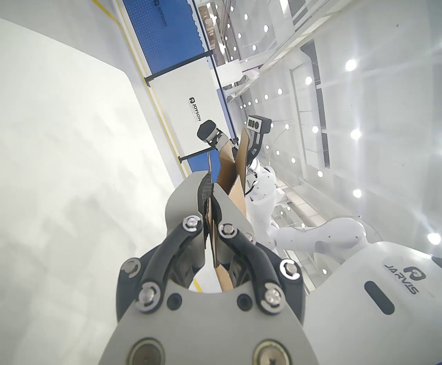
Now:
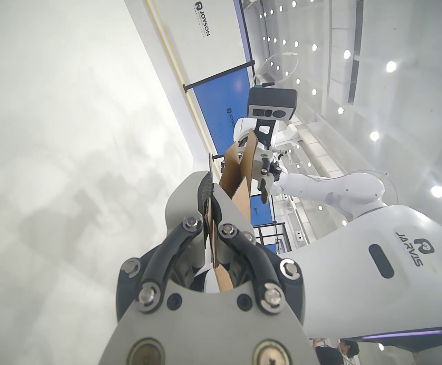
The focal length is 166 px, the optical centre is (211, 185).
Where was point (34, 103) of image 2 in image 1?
[56, 150]
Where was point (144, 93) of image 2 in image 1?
[144, 156]
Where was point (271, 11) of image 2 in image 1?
[249, 103]
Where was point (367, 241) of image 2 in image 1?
[361, 279]
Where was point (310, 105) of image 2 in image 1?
[292, 171]
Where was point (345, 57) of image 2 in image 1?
[314, 132]
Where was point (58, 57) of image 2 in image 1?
[81, 122]
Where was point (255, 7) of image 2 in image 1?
[236, 101]
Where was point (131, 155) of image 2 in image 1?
[126, 202]
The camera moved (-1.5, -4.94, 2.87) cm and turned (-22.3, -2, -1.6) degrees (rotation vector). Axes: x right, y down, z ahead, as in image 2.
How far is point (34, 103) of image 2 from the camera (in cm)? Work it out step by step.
Match in image 1: (56, 150)
Lens distortion: too large to triangulate
Depth ≈ 17.4 cm
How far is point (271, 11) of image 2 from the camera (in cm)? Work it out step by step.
Match in image 1: (249, 103)
Lens distortion: too large to triangulate
Depth ≈ 529.1 cm
